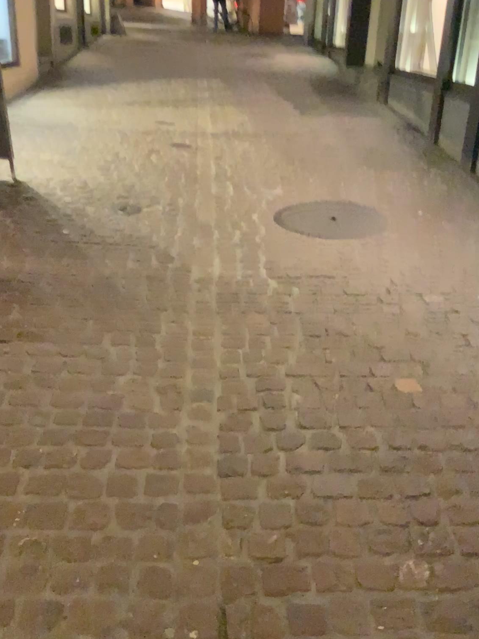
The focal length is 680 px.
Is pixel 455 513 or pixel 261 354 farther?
pixel 261 354

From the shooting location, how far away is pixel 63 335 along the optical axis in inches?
104

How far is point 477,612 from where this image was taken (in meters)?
1.52

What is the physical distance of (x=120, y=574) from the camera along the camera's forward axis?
1626mm

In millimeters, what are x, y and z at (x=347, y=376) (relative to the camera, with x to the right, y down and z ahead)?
(390, 207, 2440)

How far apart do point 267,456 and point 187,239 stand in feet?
6.26

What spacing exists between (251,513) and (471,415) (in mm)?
860

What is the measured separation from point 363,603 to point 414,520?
315 mm

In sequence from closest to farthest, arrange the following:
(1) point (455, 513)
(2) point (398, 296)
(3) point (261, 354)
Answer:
(1) point (455, 513) < (3) point (261, 354) < (2) point (398, 296)

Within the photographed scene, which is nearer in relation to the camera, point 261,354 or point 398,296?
point 261,354

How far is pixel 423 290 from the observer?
3.14 m

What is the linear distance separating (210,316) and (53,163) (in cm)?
253

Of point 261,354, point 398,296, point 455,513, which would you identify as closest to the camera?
point 455,513

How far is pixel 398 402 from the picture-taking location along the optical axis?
2289 millimetres

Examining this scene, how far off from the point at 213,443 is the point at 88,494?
42 cm

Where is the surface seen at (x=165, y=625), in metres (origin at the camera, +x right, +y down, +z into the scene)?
(-0.17, 0.69, 1.52)

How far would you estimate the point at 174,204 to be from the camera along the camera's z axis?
4.25m

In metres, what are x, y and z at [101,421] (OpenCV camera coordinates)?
(-0.44, 0.32, 2.16)

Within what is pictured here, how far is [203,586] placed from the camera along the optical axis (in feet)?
5.28

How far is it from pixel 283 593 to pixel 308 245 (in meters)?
2.34

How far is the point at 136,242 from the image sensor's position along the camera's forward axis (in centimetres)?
361

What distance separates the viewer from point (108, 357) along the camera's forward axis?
2.51 meters
